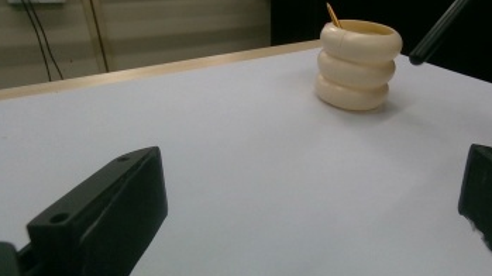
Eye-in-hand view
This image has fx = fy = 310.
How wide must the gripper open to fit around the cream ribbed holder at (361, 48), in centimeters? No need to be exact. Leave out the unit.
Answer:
10
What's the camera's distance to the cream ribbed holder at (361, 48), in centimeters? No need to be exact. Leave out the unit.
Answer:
35
